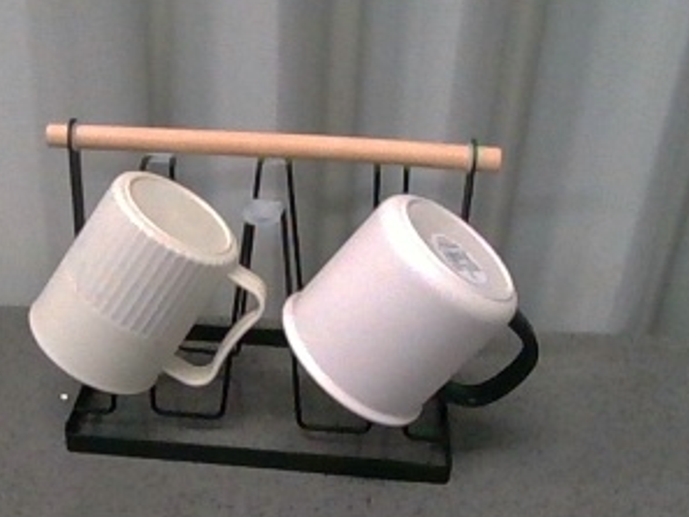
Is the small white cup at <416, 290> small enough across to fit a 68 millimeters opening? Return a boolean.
False
